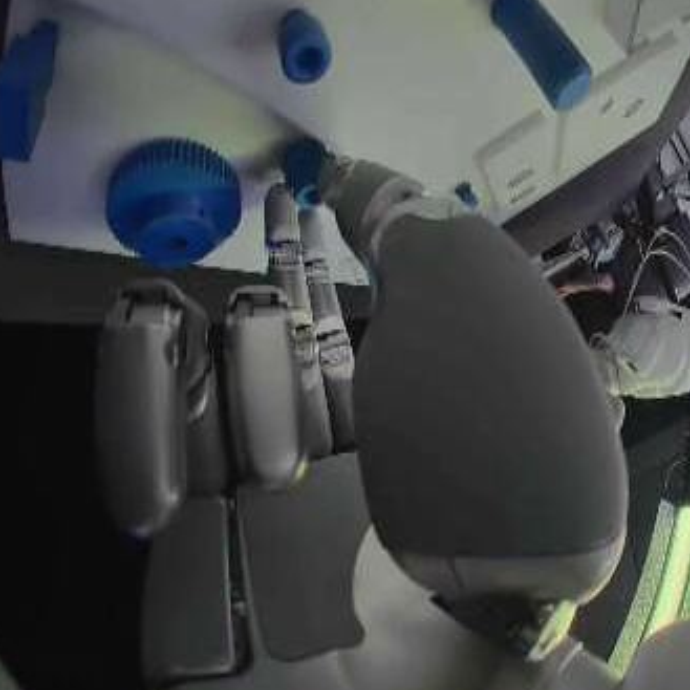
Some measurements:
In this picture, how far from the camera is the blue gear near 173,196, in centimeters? Maybe 9.6cm.
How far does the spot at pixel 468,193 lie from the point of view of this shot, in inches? 7.2in, roughly.
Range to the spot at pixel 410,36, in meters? I'd say 0.067m.
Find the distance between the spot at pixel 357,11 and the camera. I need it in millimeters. I'd estimate 56mm.
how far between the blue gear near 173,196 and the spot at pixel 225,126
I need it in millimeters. They're about 31mm apart.
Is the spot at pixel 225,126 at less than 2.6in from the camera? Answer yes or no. no
